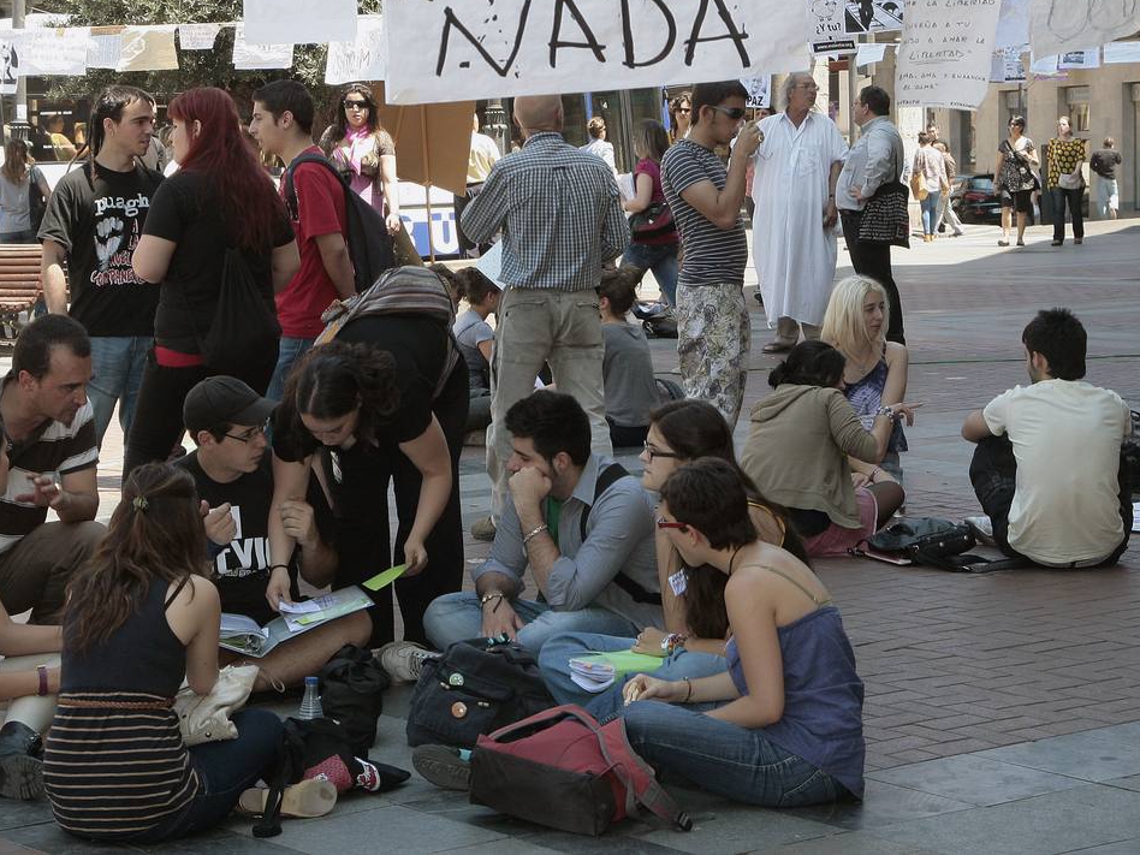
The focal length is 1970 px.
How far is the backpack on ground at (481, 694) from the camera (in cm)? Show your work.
Edges: (405, 734), (538, 666)
Actual size ≈ 39.7 cm
Size in the image = √((538 - 405)² + (734 - 666)²) = 149 px
Depth = focal length · actual size / size in the image = 1970 · 39.7 / 149 = 524.9 cm
